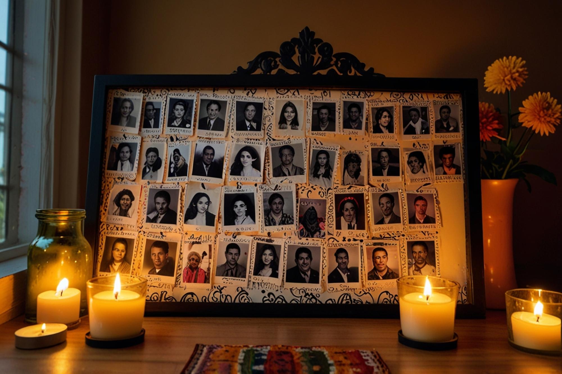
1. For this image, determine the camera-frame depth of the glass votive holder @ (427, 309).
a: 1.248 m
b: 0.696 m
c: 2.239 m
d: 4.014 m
b
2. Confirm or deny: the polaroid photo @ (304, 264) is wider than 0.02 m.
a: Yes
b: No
a
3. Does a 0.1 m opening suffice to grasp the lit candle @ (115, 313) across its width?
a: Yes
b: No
a
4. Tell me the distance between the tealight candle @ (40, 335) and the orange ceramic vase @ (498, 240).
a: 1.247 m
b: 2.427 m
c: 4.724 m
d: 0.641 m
d
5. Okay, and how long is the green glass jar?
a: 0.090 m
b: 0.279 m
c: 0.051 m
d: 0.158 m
d
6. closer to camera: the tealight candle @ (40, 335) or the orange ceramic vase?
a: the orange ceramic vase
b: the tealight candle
b
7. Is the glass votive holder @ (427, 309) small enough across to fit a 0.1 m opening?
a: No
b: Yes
b
